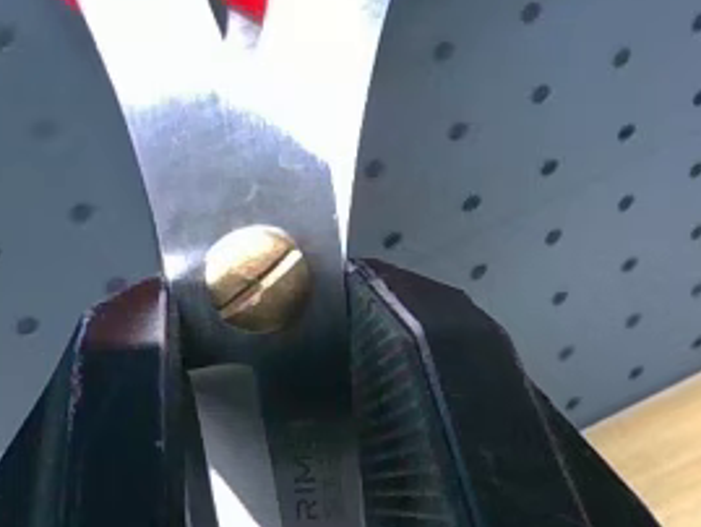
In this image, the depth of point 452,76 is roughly 26.4 centimetres.
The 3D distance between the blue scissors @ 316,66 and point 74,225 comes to 16.2 centimetres.
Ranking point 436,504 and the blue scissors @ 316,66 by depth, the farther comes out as the blue scissors @ 316,66.
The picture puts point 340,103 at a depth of 9.6 centimetres.
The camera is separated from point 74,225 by 24.2 centimetres.
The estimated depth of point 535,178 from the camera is 29.7 centimetres.
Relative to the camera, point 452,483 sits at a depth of 7.2 centimetres.
